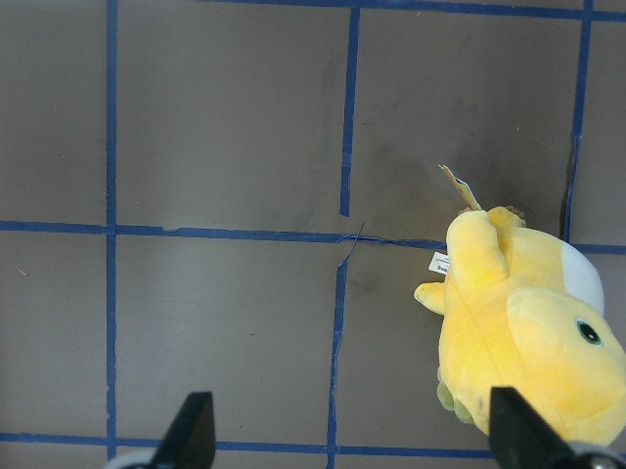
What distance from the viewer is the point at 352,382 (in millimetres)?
492

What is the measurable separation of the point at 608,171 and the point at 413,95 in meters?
0.220

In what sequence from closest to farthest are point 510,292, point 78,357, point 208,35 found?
point 510,292 < point 208,35 < point 78,357

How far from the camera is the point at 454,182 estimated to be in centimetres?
46.3

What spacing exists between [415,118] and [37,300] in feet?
1.443

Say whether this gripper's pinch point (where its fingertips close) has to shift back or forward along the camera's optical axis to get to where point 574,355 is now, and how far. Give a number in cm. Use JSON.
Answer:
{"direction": "forward", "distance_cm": 11.7}

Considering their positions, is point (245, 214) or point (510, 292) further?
point (245, 214)

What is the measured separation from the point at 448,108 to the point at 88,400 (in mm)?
492

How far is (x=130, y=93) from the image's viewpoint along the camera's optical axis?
0.460 m

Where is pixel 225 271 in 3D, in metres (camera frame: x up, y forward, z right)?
(-0.037, 0.479, -0.094)

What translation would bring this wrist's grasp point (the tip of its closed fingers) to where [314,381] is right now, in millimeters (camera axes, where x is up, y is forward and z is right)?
(-100, 331, -12)

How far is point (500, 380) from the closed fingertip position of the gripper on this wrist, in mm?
177

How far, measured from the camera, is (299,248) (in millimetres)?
477

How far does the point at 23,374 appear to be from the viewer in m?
0.488

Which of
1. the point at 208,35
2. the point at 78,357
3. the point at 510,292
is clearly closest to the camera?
the point at 510,292

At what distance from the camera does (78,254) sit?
1.563ft

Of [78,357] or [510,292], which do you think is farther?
[78,357]

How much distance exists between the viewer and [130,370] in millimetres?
489

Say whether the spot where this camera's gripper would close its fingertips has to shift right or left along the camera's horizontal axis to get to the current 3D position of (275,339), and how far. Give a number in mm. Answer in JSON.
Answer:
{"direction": "left", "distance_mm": 54}

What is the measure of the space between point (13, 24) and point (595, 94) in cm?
59.4

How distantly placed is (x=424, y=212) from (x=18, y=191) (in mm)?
422

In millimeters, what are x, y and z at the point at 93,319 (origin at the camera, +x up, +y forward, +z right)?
(-89, 483, -235)

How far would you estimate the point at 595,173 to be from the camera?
472mm

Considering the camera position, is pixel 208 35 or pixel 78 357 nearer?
pixel 208 35

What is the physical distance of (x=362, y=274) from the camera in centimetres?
48.0

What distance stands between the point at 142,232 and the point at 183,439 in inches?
15.41

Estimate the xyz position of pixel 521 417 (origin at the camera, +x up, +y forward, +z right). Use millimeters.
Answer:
(-50, 123, 57)
